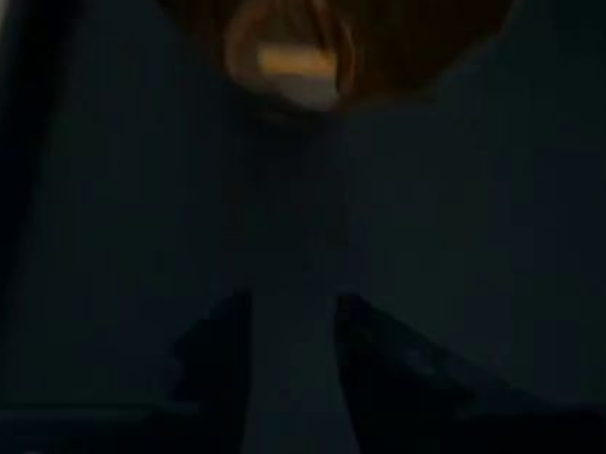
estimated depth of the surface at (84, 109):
17.2 cm
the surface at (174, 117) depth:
17.7 cm
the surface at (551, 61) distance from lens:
19.3 cm
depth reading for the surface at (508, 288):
19.9 cm
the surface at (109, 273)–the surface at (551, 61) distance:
19.3 cm
